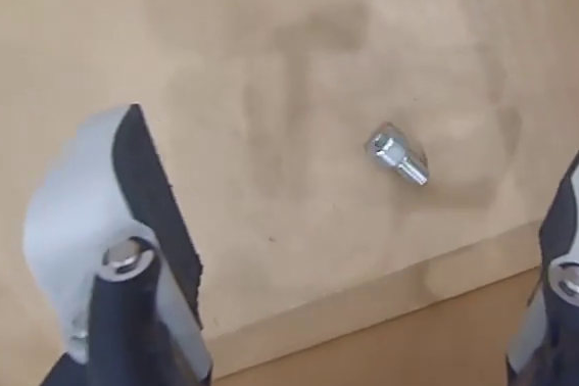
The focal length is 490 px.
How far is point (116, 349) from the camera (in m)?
0.07
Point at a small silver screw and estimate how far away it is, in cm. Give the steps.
Pixel: (391, 147)
Endpoints: (374, 133), (428, 177)
Span in the image = √((428 - 374)² + (177 - 133)²) = 70 px
Real span ≈ 2.4 cm
Depth = focal length × real span / span in the image = 490 × 2.4 / 70 = 16.8 cm
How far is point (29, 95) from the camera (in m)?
0.16
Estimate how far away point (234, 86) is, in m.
0.16
